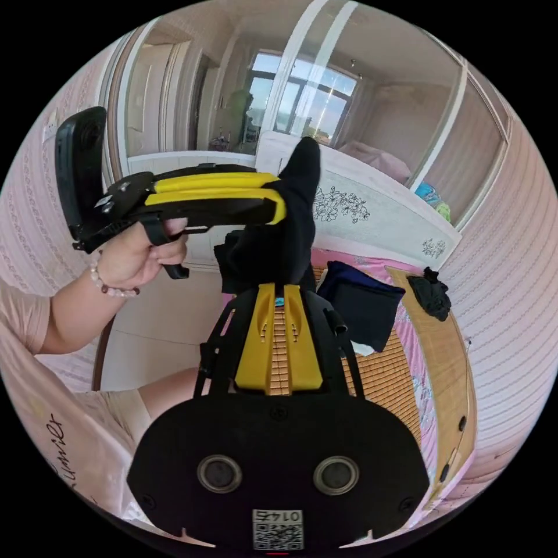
I wonder if the spot at (362, 150) is further away from the camera than the spot at (195, 255).
Answer: No.
What's the distance from my viewpoint to the spot at (337, 296)?
Answer: 0.515 m.
Depth comparison between the spot at (415, 372) and the spot at (200, 263): which is farther?
Answer: The spot at (200, 263).
How far away from the viewer does the spot at (390, 310) sit?
Answer: 0.503 m.
what is distance of the spot at (291, 139) to the camera
Answer: 0.560 m.
what is distance between the spot at (415, 372) and the spot at (337, 296)
Answer: 0.658 m.
